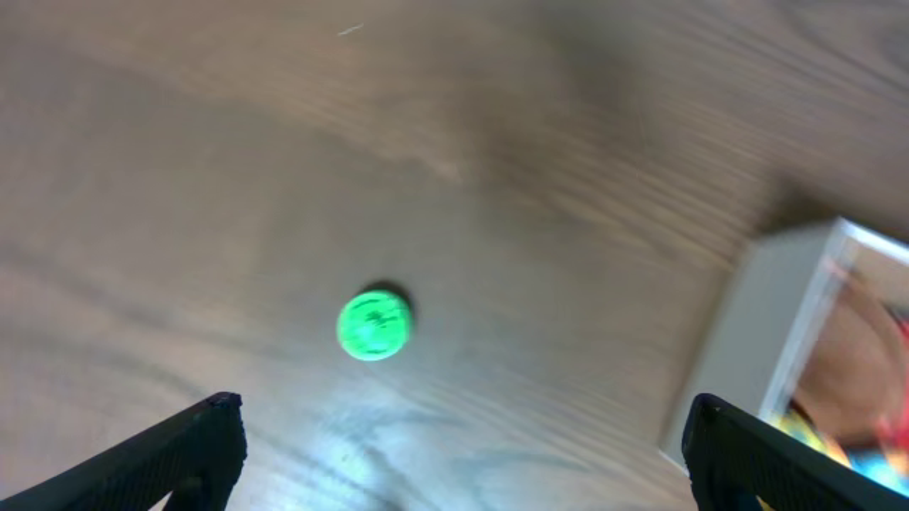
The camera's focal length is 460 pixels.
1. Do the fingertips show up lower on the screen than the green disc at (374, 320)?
Yes
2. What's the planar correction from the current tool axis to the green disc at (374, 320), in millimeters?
64 millimeters to the left and 127 millimeters down
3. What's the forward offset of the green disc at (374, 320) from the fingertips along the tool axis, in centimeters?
Roughly 22.3 centimeters
